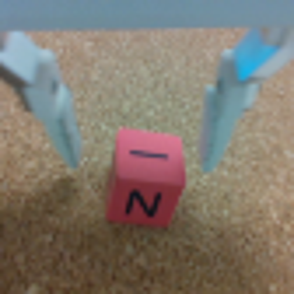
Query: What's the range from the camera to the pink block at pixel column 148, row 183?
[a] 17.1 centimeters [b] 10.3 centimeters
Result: [a]
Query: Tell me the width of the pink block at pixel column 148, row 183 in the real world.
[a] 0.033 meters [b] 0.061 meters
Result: [a]
